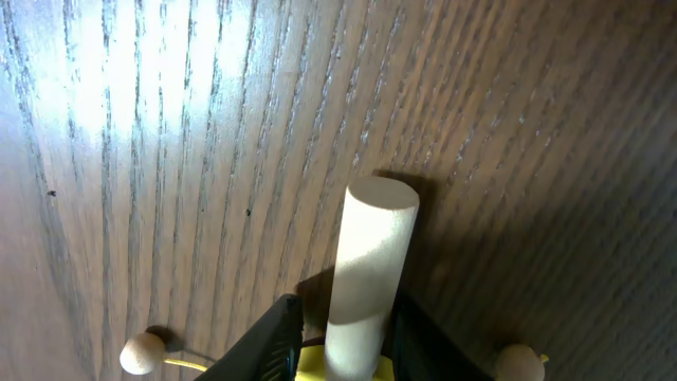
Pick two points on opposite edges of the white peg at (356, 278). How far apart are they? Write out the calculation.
Actual size ≈ 1.5 cm
Endpoints: (334, 275), (398, 285)
Size in the image = √((398 - 334)² + (285 - 275)²) = 65 px
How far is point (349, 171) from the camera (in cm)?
8.1
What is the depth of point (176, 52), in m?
0.074
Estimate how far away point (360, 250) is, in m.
0.071
